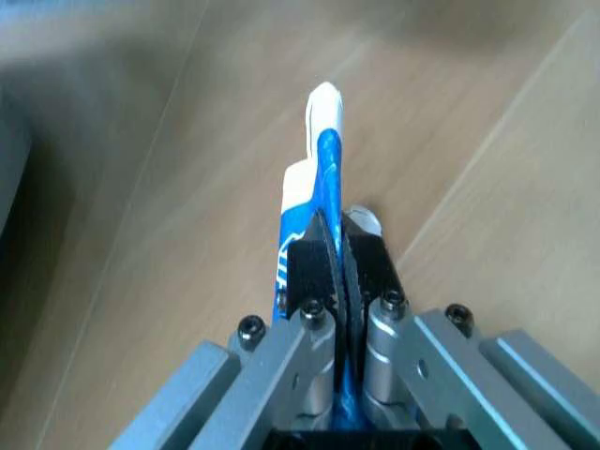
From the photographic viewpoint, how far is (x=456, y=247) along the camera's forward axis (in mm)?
197

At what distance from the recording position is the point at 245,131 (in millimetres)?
288

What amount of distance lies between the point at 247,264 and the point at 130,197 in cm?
12.8

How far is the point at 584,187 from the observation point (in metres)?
0.21

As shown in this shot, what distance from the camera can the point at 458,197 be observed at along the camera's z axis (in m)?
0.22

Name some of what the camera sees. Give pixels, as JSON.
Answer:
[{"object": "flattened blue-white carton", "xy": [314, 183]}]

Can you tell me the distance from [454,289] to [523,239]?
0.06m

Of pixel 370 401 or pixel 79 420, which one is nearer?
pixel 370 401

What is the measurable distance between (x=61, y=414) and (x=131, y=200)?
132mm

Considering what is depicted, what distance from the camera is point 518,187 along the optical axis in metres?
0.21

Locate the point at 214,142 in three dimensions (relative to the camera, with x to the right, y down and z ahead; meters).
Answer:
(-0.078, -0.060, 0.286)

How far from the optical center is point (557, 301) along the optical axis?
17.1cm

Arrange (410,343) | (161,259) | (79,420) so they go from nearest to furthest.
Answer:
(410,343), (79,420), (161,259)

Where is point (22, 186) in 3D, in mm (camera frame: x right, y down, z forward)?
(-270, -30, 294)

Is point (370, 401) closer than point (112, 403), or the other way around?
point (370, 401)

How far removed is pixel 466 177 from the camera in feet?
0.74

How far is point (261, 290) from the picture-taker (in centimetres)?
20.1

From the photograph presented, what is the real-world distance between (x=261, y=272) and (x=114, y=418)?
0.348ft
